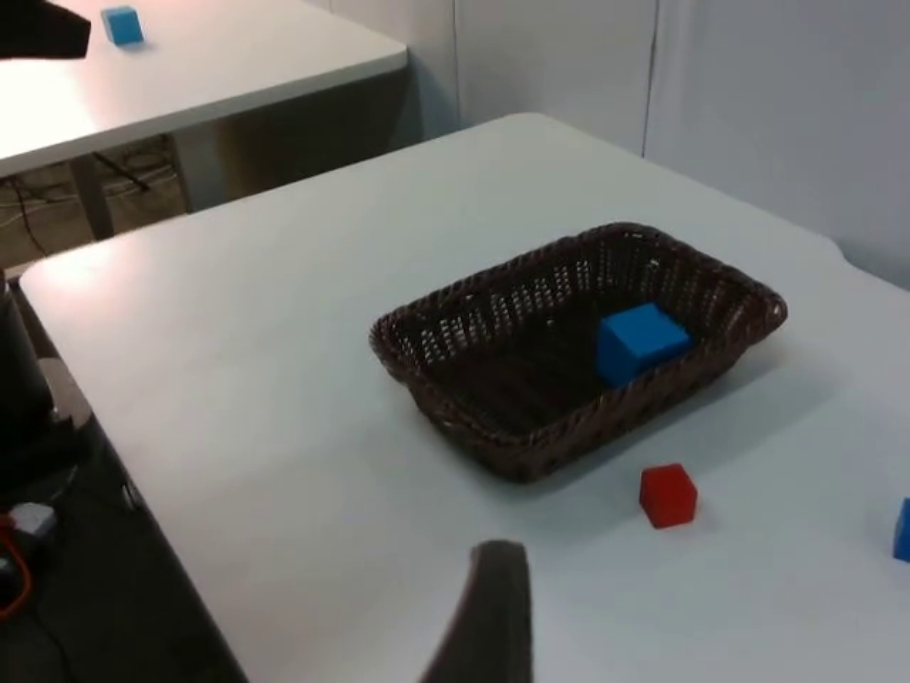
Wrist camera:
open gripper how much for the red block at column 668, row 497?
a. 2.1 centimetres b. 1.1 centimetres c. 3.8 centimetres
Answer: c
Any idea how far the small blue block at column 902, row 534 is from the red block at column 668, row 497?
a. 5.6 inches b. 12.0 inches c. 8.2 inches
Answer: a
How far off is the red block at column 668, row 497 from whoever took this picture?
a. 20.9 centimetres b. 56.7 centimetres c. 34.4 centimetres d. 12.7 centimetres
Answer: b
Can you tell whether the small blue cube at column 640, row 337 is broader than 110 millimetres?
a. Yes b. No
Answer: b
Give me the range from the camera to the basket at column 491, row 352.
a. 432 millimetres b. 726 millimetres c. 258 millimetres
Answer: b
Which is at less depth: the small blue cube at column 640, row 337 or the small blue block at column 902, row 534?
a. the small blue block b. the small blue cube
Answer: a
